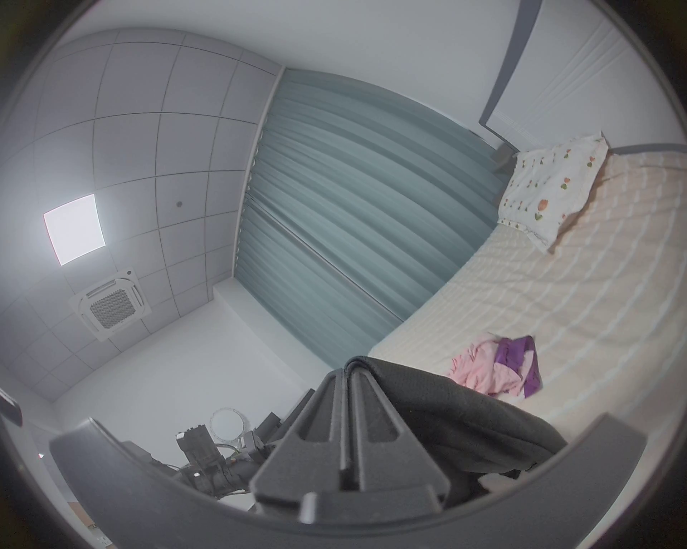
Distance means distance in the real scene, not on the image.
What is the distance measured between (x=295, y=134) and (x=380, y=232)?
1.374m

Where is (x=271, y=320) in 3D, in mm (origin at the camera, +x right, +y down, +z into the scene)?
(-1202, 764, 2947)

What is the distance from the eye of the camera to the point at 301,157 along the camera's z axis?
1.694 meters

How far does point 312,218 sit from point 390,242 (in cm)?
86.5

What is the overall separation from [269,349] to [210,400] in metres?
1.201

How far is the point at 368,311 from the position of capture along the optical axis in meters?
2.028

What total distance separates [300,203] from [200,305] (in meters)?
2.673

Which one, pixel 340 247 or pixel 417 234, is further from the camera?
pixel 340 247

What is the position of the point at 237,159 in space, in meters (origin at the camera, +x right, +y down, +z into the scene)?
(-1.267, -1.387, 1.813)

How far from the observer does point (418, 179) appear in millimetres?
1313

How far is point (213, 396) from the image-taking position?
2038 mm

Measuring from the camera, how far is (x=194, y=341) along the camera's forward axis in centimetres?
240.9

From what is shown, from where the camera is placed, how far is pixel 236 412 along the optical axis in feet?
6.682

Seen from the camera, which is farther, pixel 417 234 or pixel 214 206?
pixel 214 206

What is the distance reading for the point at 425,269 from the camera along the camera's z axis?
5.115 ft

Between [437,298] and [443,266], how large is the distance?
0.440 m

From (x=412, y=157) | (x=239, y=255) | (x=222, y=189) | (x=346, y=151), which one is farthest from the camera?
(x=239, y=255)

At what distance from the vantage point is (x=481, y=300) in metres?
0.643

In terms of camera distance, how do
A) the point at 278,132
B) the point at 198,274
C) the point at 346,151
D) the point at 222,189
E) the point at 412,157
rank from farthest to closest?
the point at 198,274 > the point at 222,189 > the point at 278,132 > the point at 346,151 > the point at 412,157

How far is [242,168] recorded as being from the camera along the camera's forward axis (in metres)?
1.963

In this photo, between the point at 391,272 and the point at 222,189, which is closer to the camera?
the point at 391,272

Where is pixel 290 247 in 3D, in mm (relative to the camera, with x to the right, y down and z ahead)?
(-644, -345, 2220)

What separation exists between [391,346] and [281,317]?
2089mm
